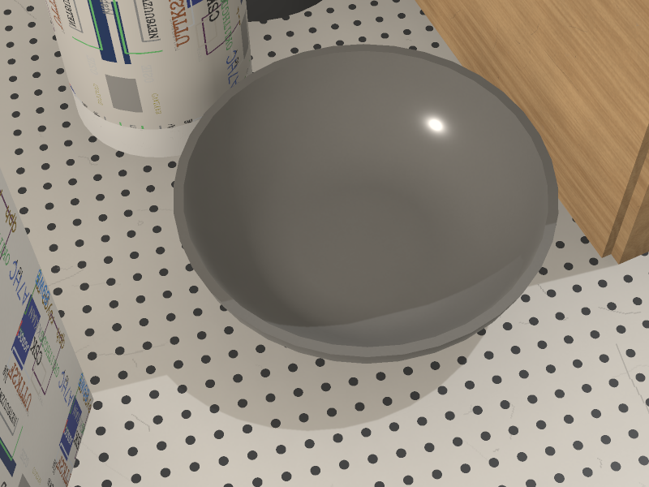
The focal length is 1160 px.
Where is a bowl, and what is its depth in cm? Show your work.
Location: (365, 202)
Edge pixels: (174, 203), (557, 203)
Size in pixels = 557 - 174 = 383 px
Actual size ≈ 11.2 cm
Depth = focal length * actual size / size in pixels = 1160 * 11.2 / 383 = 33.9 cm
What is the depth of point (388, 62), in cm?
37.3
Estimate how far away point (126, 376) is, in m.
0.346
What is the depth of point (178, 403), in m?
0.341
